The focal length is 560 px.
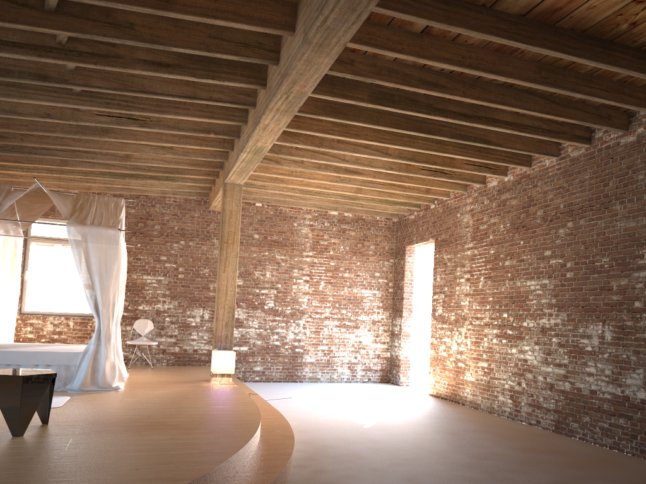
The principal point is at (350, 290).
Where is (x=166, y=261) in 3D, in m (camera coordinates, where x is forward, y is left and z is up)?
(10.89, 3.61, 0.57)

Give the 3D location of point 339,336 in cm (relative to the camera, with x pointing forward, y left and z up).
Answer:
(1204, 25, -101)

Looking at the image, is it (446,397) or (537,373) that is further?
(446,397)

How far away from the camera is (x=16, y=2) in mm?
4378

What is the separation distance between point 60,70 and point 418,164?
15.5 ft

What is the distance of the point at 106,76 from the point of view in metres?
5.68

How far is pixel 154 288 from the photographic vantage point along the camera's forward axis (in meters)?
10.8

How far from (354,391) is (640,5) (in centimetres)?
783

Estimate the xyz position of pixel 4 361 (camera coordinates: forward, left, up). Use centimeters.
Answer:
(687, 428, -88)

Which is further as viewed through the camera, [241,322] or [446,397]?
[241,322]

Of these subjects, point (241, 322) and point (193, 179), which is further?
point (241, 322)

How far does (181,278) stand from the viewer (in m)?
11.0

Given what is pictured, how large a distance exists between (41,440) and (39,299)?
6781mm

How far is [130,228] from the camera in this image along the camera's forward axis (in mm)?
10688

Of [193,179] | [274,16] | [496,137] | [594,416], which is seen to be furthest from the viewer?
[193,179]

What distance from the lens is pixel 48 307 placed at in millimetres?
10245

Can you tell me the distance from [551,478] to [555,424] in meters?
2.43

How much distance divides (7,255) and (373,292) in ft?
22.8

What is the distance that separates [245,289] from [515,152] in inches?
235

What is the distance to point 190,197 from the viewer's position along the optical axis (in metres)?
11.1

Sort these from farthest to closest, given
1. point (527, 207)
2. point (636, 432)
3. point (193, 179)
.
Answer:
point (193, 179), point (527, 207), point (636, 432)

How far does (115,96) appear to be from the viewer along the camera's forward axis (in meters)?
6.25

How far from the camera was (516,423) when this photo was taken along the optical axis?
7921mm
